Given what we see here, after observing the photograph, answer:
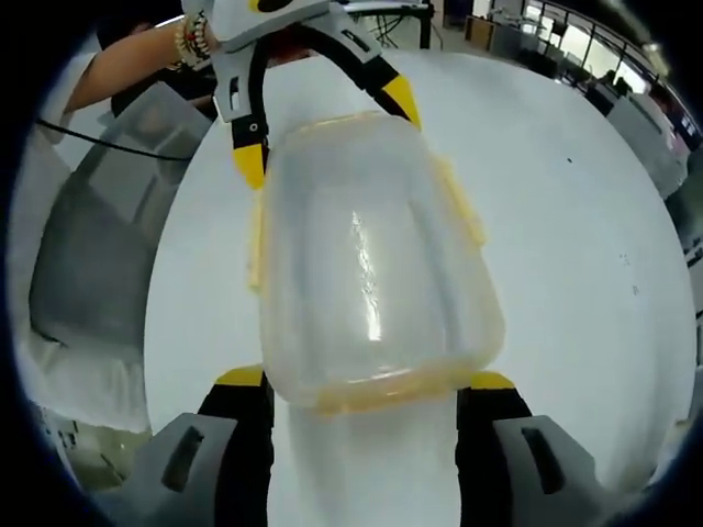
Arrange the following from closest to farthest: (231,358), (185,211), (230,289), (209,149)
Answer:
(231,358), (230,289), (185,211), (209,149)

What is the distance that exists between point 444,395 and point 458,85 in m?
0.47

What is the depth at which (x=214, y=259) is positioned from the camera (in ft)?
0.64

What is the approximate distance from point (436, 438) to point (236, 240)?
0.781 ft

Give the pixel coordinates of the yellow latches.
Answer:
(459, 209)

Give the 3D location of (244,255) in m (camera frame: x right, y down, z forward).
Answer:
(-0.105, -0.011, 0.194)

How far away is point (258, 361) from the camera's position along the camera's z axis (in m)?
0.16

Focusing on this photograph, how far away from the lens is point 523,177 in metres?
0.20

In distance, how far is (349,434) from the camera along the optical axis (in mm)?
132

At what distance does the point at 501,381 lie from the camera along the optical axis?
78mm

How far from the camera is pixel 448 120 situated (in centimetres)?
24.8

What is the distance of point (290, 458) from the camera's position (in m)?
0.12

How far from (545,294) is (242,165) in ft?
0.85

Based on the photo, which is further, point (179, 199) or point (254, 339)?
point (179, 199)

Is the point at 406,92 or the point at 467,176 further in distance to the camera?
the point at 467,176

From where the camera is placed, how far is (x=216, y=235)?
0.21 m

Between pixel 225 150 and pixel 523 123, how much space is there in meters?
0.46

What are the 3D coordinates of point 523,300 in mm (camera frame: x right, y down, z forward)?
(133, 27, 156)
